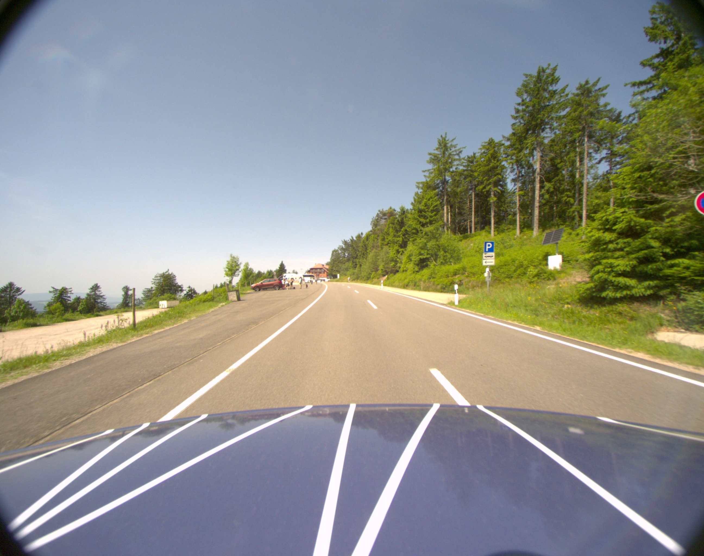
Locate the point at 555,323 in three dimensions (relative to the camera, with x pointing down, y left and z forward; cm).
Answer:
(154, -724, 887)

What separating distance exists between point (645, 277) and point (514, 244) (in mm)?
29235

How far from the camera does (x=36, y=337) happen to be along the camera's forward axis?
35.3m

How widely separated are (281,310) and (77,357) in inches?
297

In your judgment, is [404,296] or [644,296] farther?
[404,296]

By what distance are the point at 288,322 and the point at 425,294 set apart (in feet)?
50.9

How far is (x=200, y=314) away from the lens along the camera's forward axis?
13.7 metres

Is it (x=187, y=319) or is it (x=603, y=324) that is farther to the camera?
(x=187, y=319)

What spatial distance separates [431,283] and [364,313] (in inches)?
681

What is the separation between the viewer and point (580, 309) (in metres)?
8.76

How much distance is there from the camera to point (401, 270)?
139 ft

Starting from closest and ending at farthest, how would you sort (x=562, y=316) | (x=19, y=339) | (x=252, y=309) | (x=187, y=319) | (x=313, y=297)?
(x=562, y=316) < (x=187, y=319) < (x=252, y=309) < (x=313, y=297) < (x=19, y=339)

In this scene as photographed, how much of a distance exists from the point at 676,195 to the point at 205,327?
16.1 metres

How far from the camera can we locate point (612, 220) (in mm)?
7577

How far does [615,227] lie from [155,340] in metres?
15.0

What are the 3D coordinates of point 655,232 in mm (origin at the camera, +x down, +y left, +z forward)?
(-1306, -8243, 6738)

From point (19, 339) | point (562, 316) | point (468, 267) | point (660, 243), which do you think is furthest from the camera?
point (19, 339)

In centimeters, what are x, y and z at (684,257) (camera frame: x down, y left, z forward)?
(-62, -896, 670)

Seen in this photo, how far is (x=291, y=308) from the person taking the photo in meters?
13.6

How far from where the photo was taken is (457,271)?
26178mm

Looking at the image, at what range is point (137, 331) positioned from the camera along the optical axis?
9494mm

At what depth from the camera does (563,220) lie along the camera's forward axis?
5189 centimetres

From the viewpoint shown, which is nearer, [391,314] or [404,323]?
[404,323]
